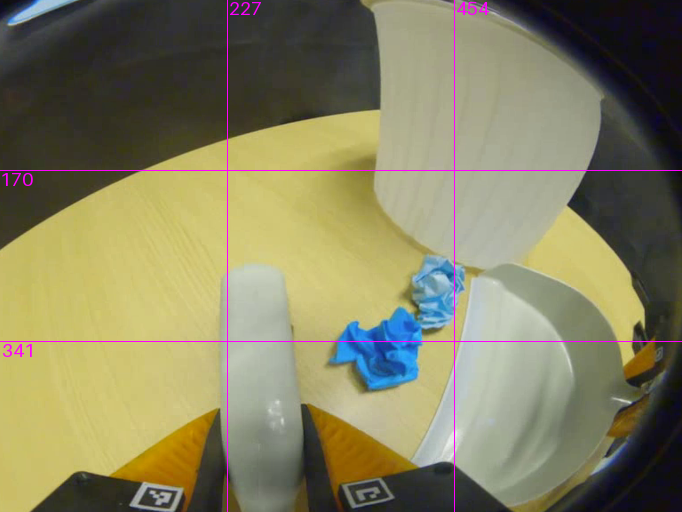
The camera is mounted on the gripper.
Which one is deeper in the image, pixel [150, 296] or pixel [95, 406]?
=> pixel [150, 296]
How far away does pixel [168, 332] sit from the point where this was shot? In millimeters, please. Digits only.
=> 151
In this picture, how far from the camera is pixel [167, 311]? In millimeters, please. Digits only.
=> 160
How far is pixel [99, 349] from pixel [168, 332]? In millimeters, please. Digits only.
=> 56
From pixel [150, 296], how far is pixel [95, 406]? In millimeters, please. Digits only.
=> 99
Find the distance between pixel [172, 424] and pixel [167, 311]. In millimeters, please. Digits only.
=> 87
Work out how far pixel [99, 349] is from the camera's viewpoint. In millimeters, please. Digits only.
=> 129
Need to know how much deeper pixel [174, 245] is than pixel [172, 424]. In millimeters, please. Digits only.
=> 85
